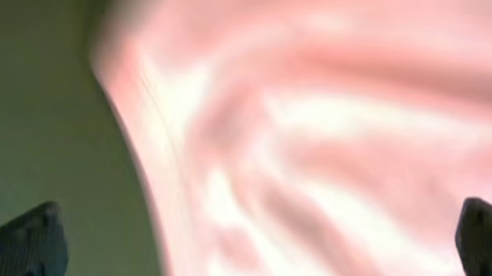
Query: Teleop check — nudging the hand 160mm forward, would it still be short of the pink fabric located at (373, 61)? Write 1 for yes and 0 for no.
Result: 0
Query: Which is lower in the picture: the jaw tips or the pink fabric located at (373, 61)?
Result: the jaw tips
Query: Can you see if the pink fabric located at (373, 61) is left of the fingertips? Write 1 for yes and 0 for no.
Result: 0
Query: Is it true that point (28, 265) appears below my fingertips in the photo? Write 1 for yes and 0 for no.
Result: 1
